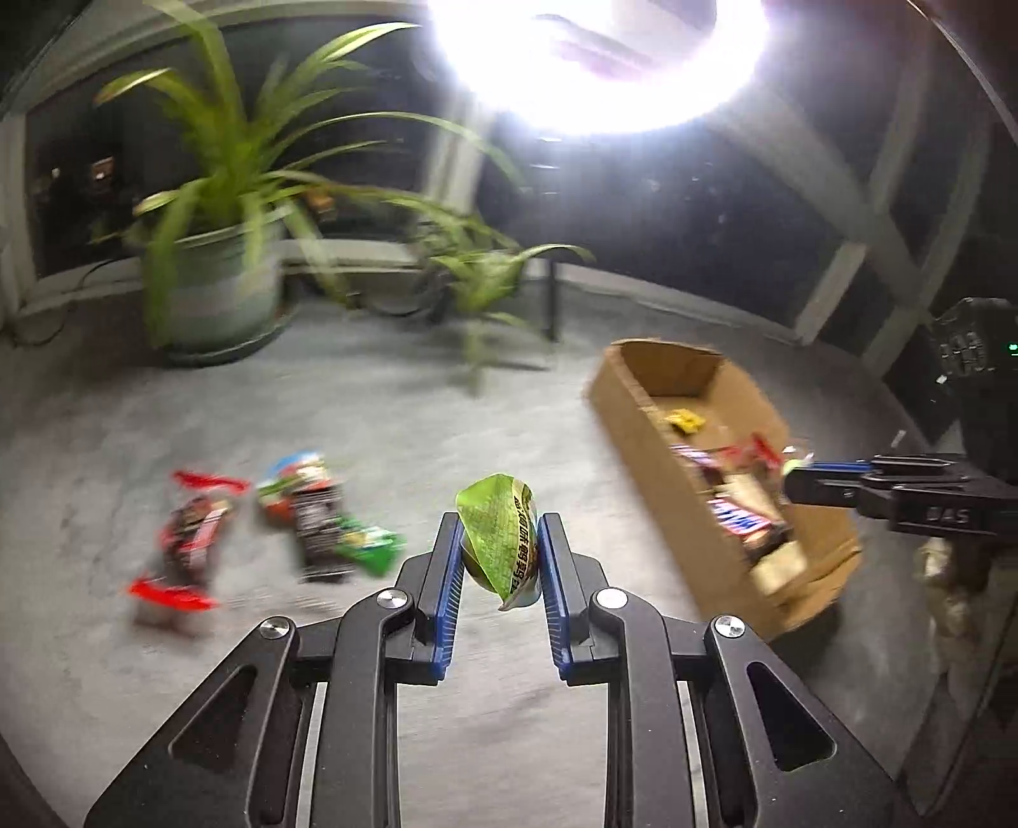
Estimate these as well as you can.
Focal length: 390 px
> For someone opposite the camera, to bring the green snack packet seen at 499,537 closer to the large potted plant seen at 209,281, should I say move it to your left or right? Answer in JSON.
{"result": "right"}
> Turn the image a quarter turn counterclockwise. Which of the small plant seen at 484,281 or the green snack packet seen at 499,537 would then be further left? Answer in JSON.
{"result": "the small plant"}
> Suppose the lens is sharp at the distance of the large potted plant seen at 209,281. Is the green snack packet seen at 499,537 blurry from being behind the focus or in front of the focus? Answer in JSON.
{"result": "in front of the focus"}
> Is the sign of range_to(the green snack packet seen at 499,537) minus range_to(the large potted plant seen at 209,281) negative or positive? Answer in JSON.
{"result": "negative"}
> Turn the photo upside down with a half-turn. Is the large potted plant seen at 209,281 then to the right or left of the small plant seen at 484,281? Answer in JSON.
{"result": "right"}
